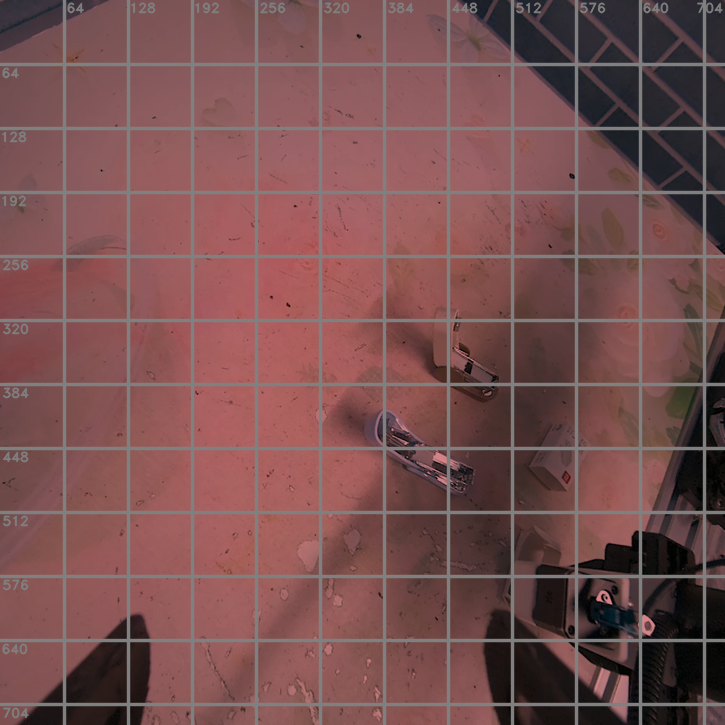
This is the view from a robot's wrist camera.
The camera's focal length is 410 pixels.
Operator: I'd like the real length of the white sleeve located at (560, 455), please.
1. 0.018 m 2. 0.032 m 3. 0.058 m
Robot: 3. 0.058 m
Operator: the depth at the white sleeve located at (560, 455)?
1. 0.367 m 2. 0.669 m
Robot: 1. 0.367 m
